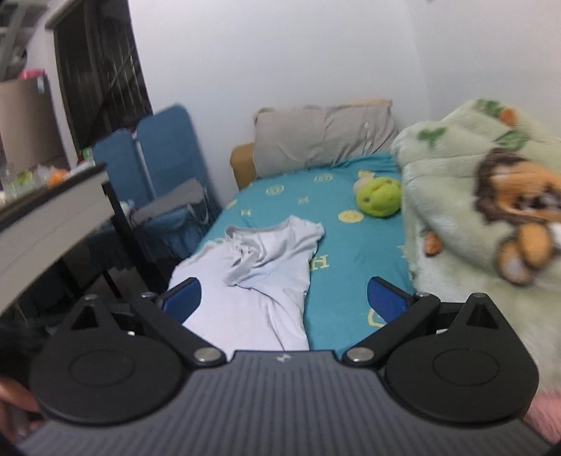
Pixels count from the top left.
Operator: Pick the nearer of the surface at (x=508, y=228) and the surface at (x=248, y=12).
Robot: the surface at (x=508, y=228)
Operator: How far is the surface at (x=379, y=40) from where the picture was taken?
Robot: about 106.7 cm
Operator: Please compute the straight-line distance between the surface at (x=161, y=85) and the surface at (x=379, y=40).
Robot: about 125.5 cm
Operator: How far do you reckon the surface at (x=248, y=12) is from the surface at (x=286, y=33)?
Robot: about 25.6 cm
Operator: Which is further into the scene, the surface at (x=397, y=13) or the surface at (x=161, y=85)?
Robot: the surface at (x=161, y=85)
Operator: The surface at (x=96, y=250) is how far from the camera?
Robot: about 120.6 cm
Operator: Estimate the camera's range to the surface at (x=286, y=33).
Robot: about 110.8 cm
